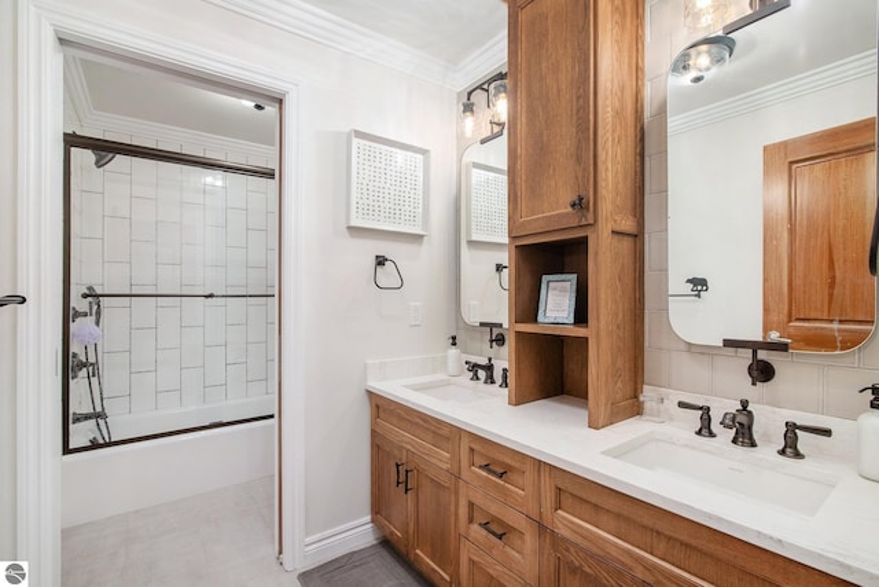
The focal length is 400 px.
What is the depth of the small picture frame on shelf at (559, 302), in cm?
162.8
